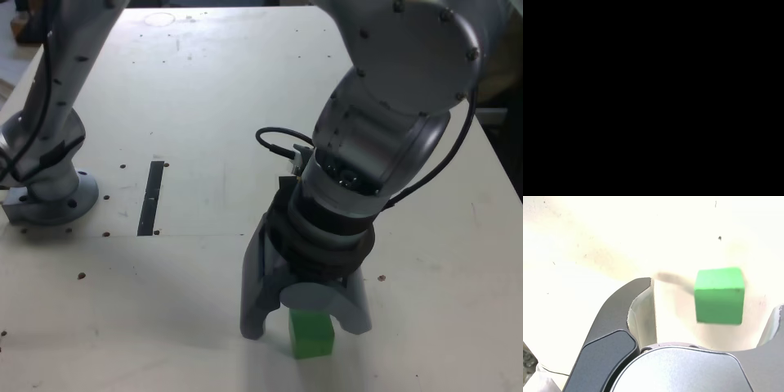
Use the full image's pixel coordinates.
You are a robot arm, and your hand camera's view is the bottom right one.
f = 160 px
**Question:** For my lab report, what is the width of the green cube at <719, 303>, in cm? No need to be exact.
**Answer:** 4 cm.

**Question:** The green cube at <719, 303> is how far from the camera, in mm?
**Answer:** 141 mm.

